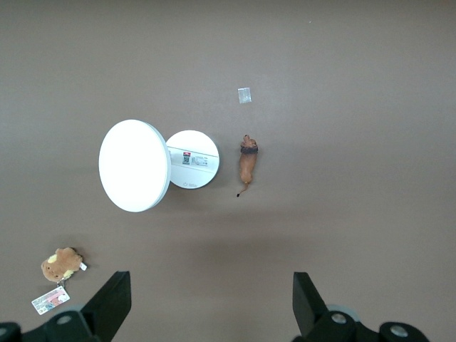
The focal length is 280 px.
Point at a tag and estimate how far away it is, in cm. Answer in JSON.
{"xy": [55, 297], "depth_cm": 61.8}
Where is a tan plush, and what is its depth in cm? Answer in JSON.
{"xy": [60, 265], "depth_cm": 58.1}
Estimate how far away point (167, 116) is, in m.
0.576
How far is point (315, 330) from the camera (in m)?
0.098
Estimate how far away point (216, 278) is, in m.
0.603
